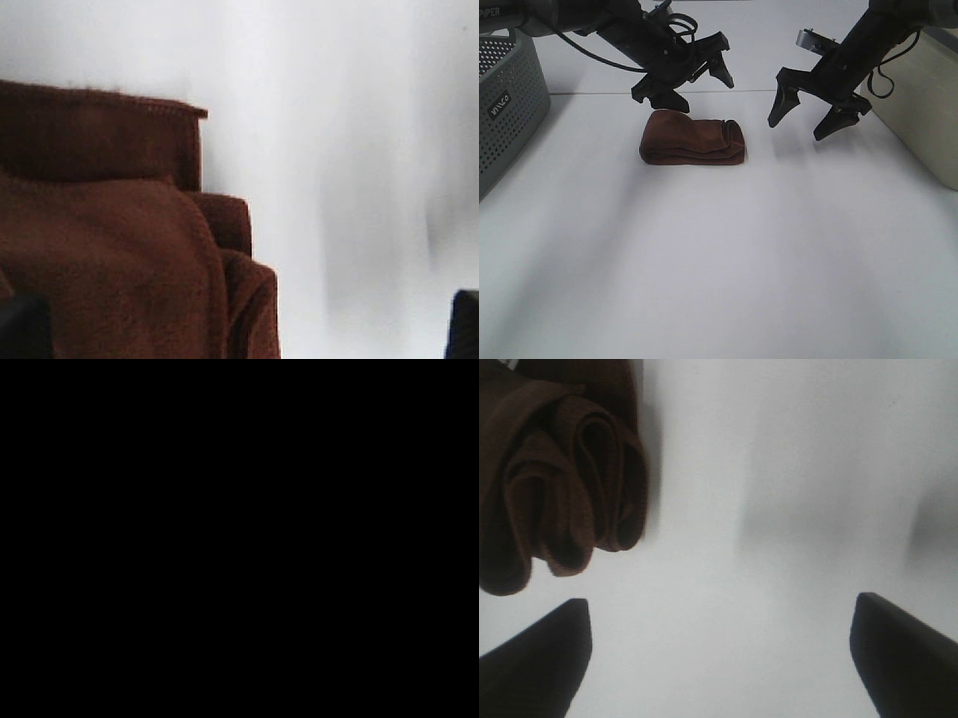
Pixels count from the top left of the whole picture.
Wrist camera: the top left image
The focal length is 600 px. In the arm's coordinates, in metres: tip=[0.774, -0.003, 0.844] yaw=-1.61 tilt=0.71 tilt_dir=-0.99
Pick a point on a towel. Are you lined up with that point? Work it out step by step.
Towel: at (81, 278)
Where the gripper would land, going straight down: (121, 292)
Offset right in the image: about -0.010 m
Offset up in the image: about 0.005 m
Image right, in the arm's axes = (cos(yaw), sin(yaw)) = (cos(-1.61), sin(-1.61)) = (-0.039, -0.999)
Image up, in the arm's axes = (-sin(yaw), cos(yaw)) = (0.999, -0.039)
Move = offset right * image right + offset up * image up = -0.010 * (-0.039, -0.999) + 0.005 * (0.999, -0.039) = (0.005, 0.010) m
New position = tip + move = (0.774, -0.003) + (0.005, 0.010) = (0.779, 0.007) m
Length of the move = sqrt(0.005^2 + 0.010^2) = 0.011 m
Lined up (within 0.02 m)? 0.011 < 0.02, so yes
